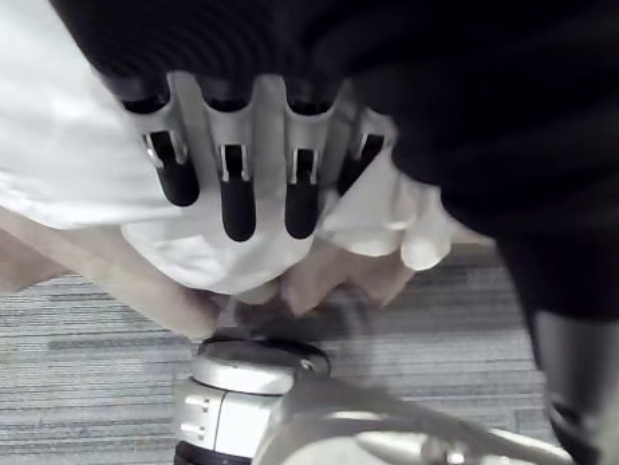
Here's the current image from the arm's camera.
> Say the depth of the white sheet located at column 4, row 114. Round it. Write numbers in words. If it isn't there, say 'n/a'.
Thirteen centimetres
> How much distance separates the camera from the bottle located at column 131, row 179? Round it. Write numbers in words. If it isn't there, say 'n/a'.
n/a
